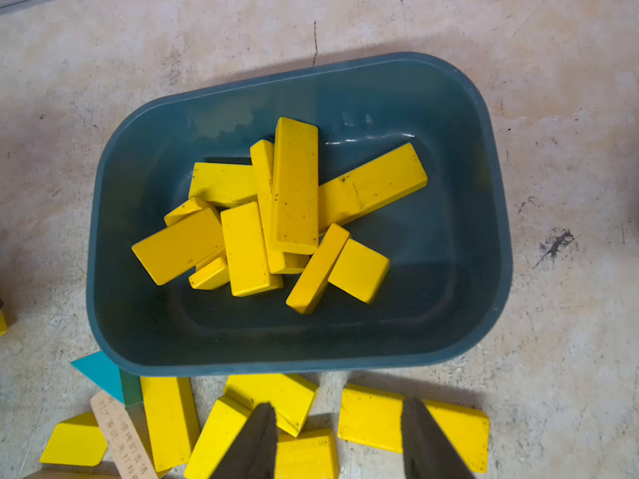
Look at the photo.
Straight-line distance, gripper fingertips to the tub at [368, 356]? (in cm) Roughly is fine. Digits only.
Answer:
7
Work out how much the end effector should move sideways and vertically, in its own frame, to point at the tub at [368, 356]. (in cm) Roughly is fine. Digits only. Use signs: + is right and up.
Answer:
2, -3
